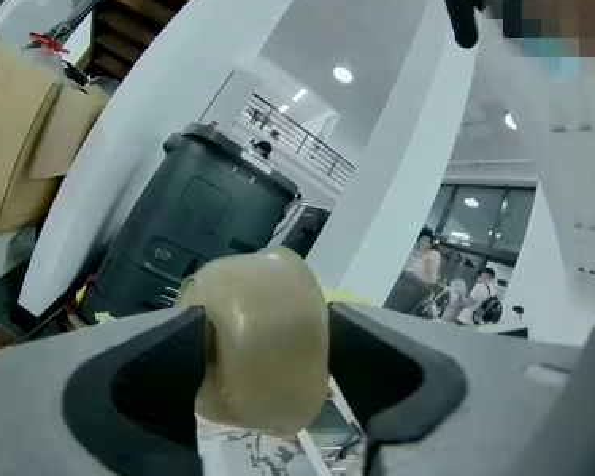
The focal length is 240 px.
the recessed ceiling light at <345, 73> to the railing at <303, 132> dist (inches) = 68.4
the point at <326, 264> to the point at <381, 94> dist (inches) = 224.1
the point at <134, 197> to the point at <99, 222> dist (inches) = 14.3
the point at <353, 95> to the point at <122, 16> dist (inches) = 203.8
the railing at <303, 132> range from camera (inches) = 216.4
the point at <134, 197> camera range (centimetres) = 111.1
